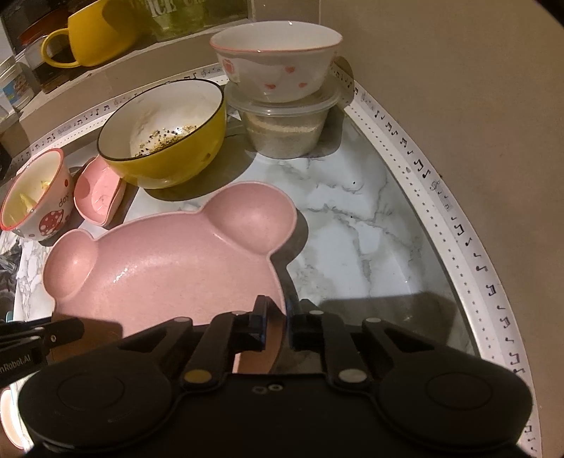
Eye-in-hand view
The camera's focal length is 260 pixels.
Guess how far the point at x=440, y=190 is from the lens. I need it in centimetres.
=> 15.7 centimetres
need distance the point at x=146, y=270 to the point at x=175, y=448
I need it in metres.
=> 0.183 metres
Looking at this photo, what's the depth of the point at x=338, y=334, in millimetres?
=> 80 millimetres
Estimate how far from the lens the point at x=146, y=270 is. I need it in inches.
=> 7.7 inches
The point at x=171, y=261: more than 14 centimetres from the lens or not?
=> yes
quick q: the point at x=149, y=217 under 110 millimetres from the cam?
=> no
